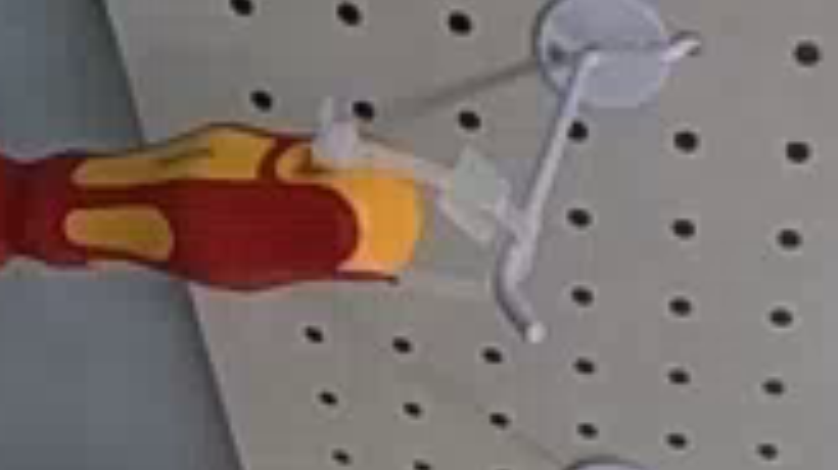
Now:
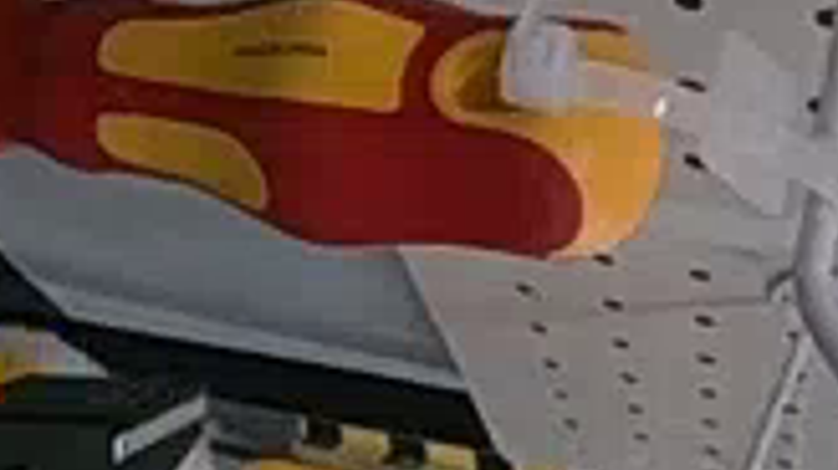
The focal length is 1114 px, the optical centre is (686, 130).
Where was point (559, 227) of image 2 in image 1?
[345, 242]
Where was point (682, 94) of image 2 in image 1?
[431, 166]
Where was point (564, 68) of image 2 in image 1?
[356, 143]
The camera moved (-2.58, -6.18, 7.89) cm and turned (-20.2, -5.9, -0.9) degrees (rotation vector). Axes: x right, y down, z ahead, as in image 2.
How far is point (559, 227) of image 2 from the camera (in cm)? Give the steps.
In image 1: (345, 242)
Lens distortion: small
Without the rotation = (345, 242) rotated by (20.2, 5.9, 0.9) degrees = (462, -160)
Shift in y = -160 - 227 = -387 px
Pixels from centre = -160 - 130 = -290 px
Depth = (focal length × move down - pixels from centre × move ahead) / shift = (1114 × (-6.18) - (-290) × 7.89) / (-387) = (-6884.52 - (-2288.1)) / (-387) = -4596.42 / (-387) = 11.9 cm
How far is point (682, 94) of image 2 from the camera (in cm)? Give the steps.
In image 1: (431, 166)
Lens distortion: small
Without the rotation = (431, 166) rotated by (20.2, 5.9, 0.9) degrees = (543, -240)
Shift in y = -240 - 94 = -334 px
Pixels from centre = -240 - 130 = -370 px
Depth = (focal length × move down - pixels from centre × move ahead) / shift = (1114 × (-6.18) - (-370) × 7.89) / (-334) = (-6884.52 - (-2919.3)) / (-334) = -3965.22 / (-334) = 11.9 cm
